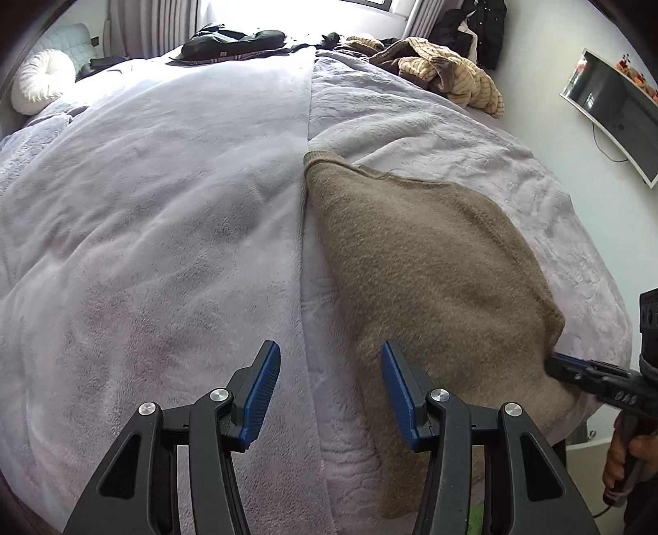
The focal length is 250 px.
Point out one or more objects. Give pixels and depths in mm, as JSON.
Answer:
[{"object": "taupe knit garment", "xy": [420, 264], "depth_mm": 150}, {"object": "lavender bed blanket", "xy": [165, 231], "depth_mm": 171}]

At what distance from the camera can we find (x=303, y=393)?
13.6 cm

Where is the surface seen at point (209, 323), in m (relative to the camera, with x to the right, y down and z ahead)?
(-0.080, 0.028, 0.151)

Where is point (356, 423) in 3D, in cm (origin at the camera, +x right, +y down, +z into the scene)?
(1.5, 8.6, 13.5)

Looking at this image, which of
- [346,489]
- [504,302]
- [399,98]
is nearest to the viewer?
[346,489]

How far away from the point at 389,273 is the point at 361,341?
1.66 inches

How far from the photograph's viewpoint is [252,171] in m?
0.230

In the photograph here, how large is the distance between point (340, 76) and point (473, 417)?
681 mm

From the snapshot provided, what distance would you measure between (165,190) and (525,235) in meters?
0.469

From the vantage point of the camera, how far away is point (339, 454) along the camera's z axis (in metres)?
0.120

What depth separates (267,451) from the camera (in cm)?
11.0

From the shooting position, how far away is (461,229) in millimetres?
201

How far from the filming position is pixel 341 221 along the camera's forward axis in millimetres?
176

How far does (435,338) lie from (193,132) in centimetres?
34.9

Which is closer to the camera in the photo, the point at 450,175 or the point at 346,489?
the point at 346,489

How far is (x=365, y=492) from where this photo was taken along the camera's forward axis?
0.105 m

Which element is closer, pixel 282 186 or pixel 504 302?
pixel 504 302

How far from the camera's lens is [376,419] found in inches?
4.50
